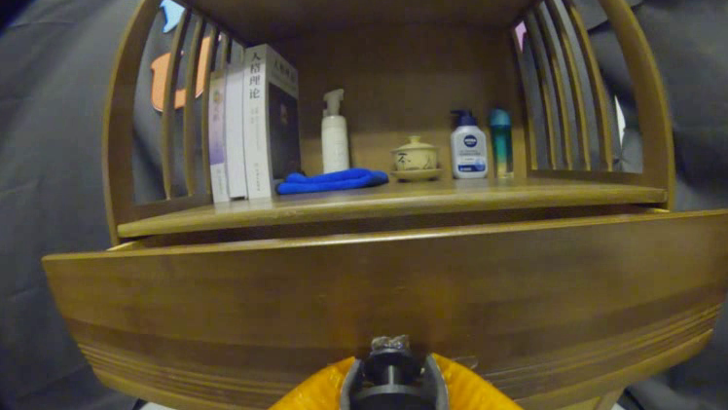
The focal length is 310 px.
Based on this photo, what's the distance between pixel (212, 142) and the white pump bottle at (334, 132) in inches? 8.2
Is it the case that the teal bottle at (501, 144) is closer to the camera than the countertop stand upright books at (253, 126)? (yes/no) No
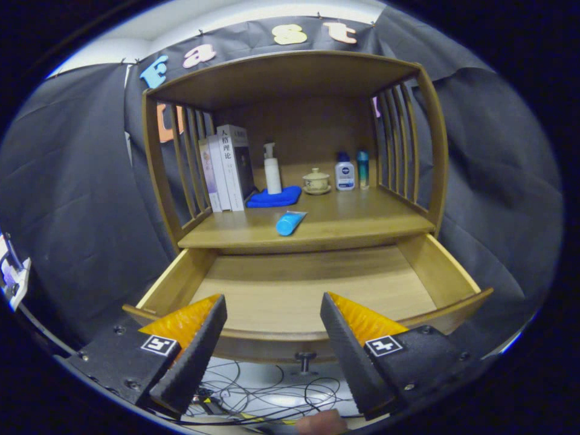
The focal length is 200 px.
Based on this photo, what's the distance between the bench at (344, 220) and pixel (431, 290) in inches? 10.0
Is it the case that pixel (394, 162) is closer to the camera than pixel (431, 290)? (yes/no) No
